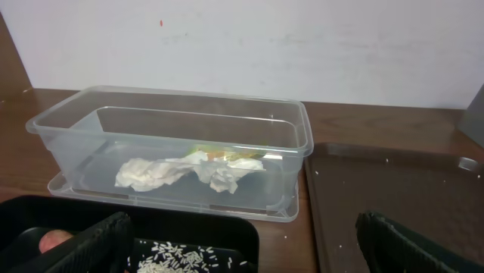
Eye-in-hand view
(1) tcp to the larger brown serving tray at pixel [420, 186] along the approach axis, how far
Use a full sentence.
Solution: To be level with the larger brown serving tray at pixel [420, 186], the gripper must still advance 0.221 m.
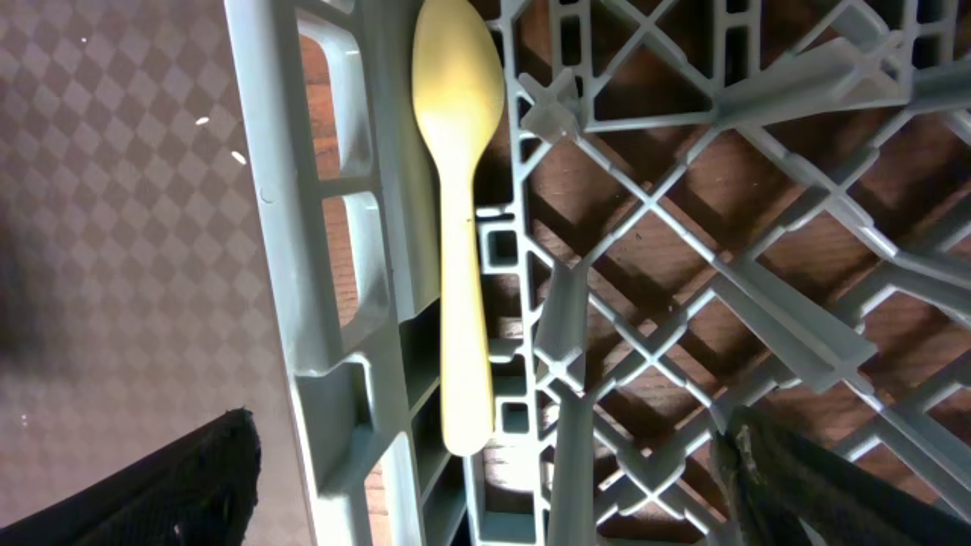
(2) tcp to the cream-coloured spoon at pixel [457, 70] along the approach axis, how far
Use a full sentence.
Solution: To be level with the cream-coloured spoon at pixel [457, 70], the gripper must still advance 0.087 m.
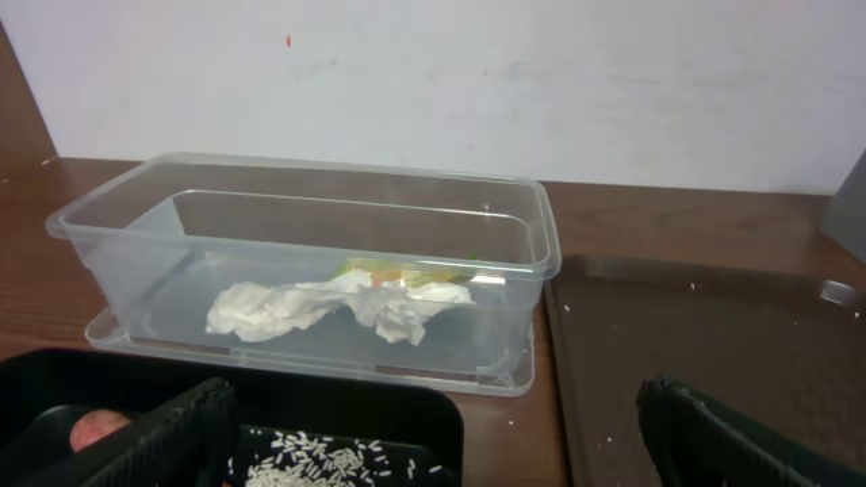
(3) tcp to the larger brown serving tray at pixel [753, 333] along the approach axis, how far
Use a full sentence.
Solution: To be level with the larger brown serving tray at pixel [753, 333], the gripper must still advance 0.221 m.
